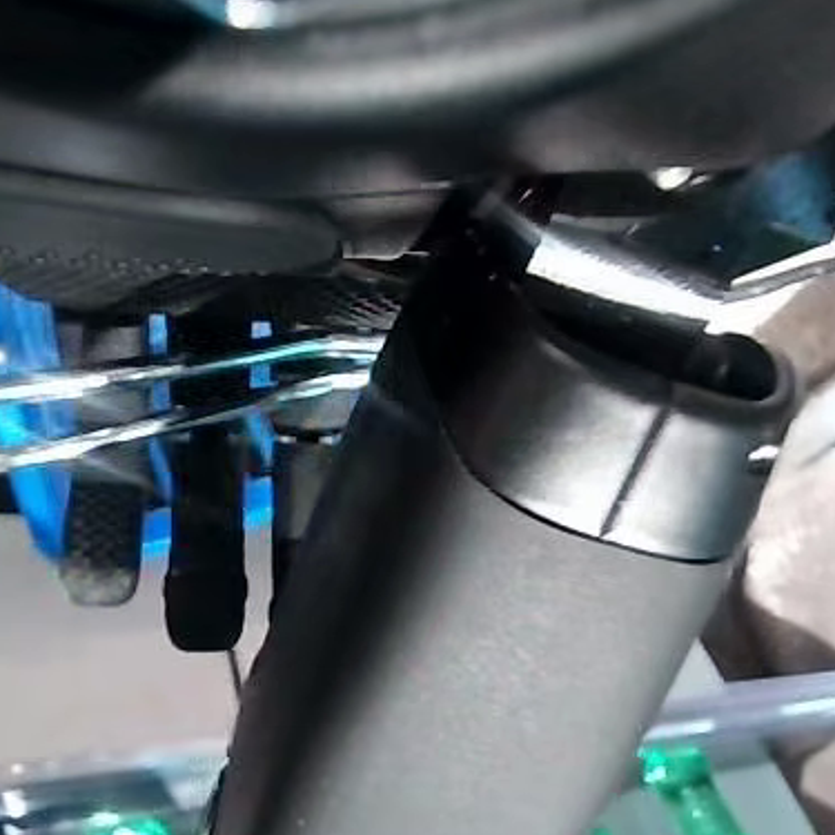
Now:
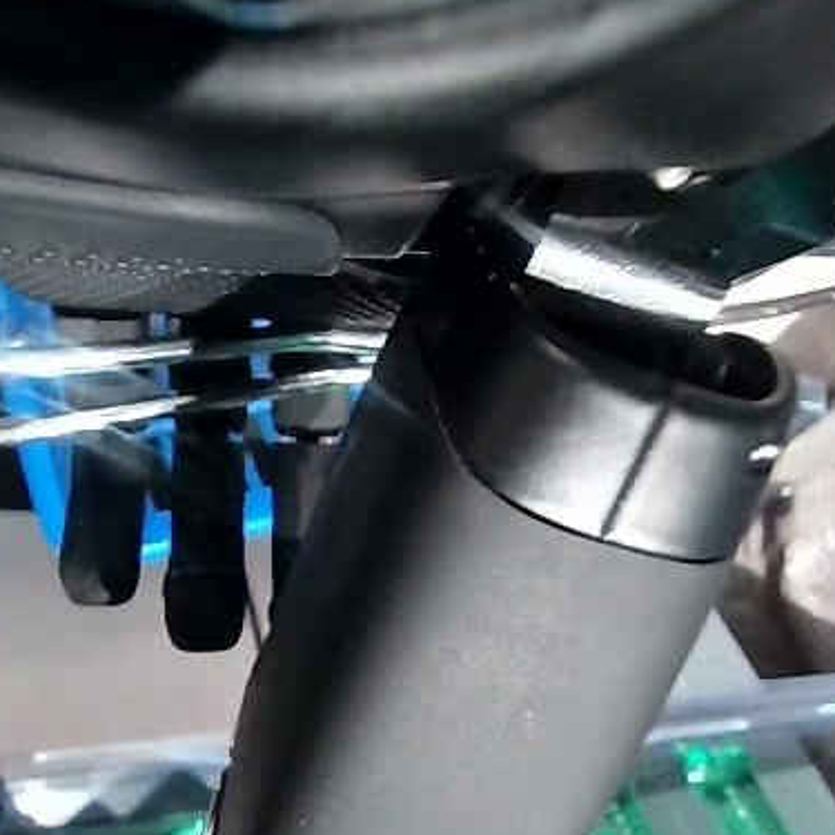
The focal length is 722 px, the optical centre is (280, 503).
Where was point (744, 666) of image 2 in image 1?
[710, 668]
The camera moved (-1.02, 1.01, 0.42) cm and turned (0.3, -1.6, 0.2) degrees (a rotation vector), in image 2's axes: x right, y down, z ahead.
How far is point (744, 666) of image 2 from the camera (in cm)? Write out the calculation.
Same point in image 1: (710, 668)
Lens distortion: small
Corrected for the turn = (710, 668) rotated by (-0.3, 1.6, -0.2) degrees = (739, 673)
Disparity in y = 673 − 666 = 7 px, too small to triangulate
Depth by eye ≈ 118.6 cm
